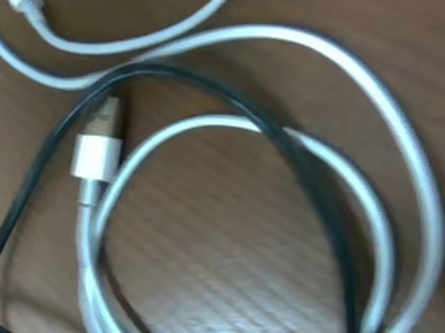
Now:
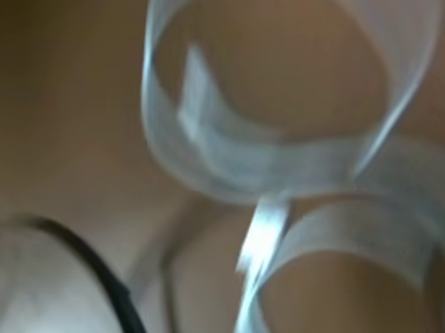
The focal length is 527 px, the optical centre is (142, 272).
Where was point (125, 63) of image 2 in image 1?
out of view
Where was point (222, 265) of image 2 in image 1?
[64, 238]
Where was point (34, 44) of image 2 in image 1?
out of view
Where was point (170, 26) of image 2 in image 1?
out of view
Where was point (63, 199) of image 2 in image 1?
out of view
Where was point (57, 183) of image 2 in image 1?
out of view
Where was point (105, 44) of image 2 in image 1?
out of view
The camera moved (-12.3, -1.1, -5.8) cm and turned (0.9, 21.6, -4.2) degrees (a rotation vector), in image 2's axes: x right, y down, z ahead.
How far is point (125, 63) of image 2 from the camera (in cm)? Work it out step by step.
Match in image 1: out of view, so can't triangulate
Estimated depth ≈ 21.9 cm
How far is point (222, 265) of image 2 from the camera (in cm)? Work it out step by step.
Match in image 1: (64, 238)
Lens distortion: small
Without the rotation = (64, 238) rotated by (-0.9, -21.6, 4.2) degrees = (-159, 228)
Shift in x = -159 - 222 = -381 px
Pixels from centre = -159 - 142 = -301 px
Depth = (focal length · move right - pixels from centre · move ahead) / shift = (527 · (-12.3) - (-301) · (-5.8)) / (-381) = (-6482.1 - 1745.8) / (-381) = -8227.9 / (-381) = 21.6 cm
